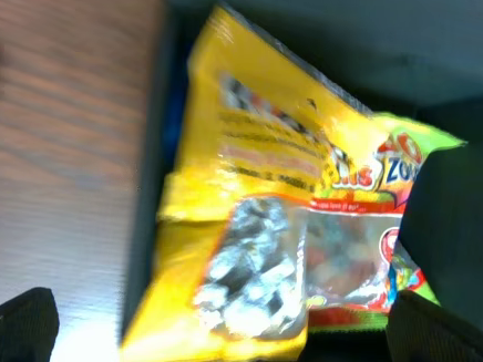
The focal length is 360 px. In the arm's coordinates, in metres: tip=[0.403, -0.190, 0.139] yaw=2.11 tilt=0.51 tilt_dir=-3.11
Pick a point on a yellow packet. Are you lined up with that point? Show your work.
Yellow packet: pixel (221, 318)
Where the gripper would land: (177, 253)
Error right in the picture ≈ 0.019 m
Error up in the picture ≈ -0.029 m
Picture right, in the arm's axes = (cos(yaw), sin(yaw)) = (cos(2.11), sin(2.11)) = (-0.513, 0.858)
Picture up, in the arm's axes = (-sin(yaw), cos(yaw)) = (-0.858, -0.513)
Move = error right * picture right + error up * picture up = 0.019 * (-0.513, 0.858) + (-0.029) * (-0.858, -0.513) = (0.015, 0.031) m
Target = tip + move = (0.403, -0.190) + (0.015, 0.031) = (0.418, -0.159) m
Distance to move = sqrt(0.015^2 + 0.031^2) = 0.034 m
Lined up (within 0.02 m)? 0.034 >= 0.02, so no
